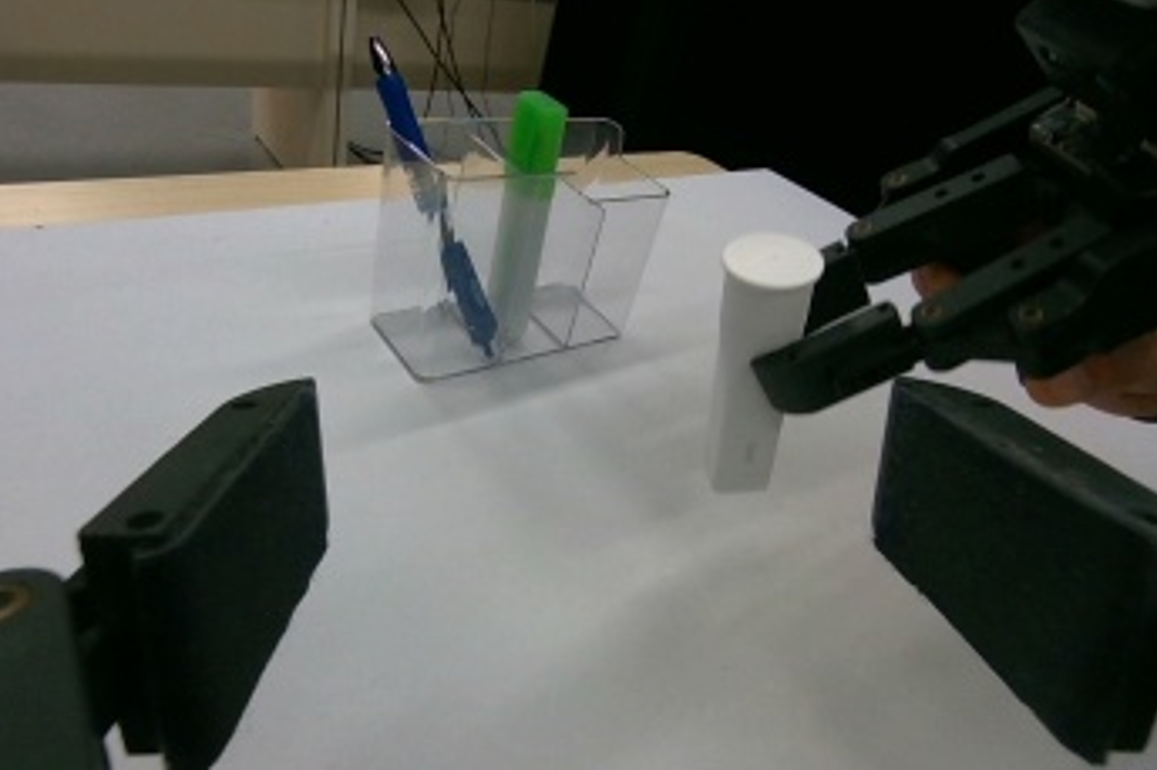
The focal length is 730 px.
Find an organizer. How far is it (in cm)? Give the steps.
Pixel: (596, 203)
Opposite edges: (378, 248), (650, 248)
Size in pixels = 650 - 378 = 272 px
Actual size ≈ 13.3 cm
Distance from the camera = focal length × actual size / size in pixels = 730 × 13.3 / 272 = 35.7 cm
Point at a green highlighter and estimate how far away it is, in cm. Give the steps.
Pixel: (543, 116)
Opposite edges: (501, 323), (544, 95)
Size in pixels = √((544 - 501)² + (323 - 95)²) = 232 px
Actual size ≈ 10.1 cm
Distance from the camera = focal length × actual size / size in pixels = 730 × 10.1 / 232 = 31.8 cm
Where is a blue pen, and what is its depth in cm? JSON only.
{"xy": [462, 284], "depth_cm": 31.3}
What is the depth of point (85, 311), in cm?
33.0
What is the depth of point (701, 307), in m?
0.46
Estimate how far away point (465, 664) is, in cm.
22.9
